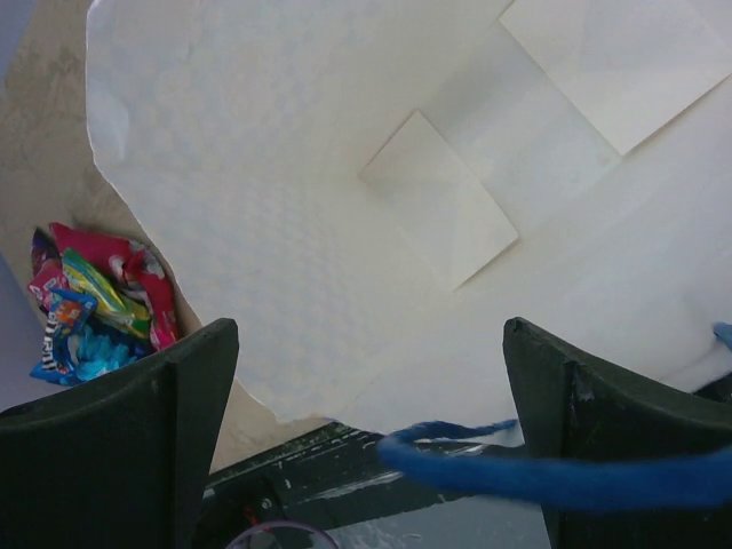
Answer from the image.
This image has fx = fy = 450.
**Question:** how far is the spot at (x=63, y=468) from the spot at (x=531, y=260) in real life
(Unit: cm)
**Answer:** Straight line: 38.5 cm.

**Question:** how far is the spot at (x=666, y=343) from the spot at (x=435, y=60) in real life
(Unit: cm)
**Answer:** Straight line: 29.5 cm.

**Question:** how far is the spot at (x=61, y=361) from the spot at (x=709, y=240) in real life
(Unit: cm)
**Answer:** Straight line: 71.4 cm.

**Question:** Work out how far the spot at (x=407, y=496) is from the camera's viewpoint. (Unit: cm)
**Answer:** Estimated at 52.0 cm.

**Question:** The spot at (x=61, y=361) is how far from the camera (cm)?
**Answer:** Looks like 57.4 cm.

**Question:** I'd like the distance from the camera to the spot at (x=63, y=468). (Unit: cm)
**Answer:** I'd say 6.7 cm.

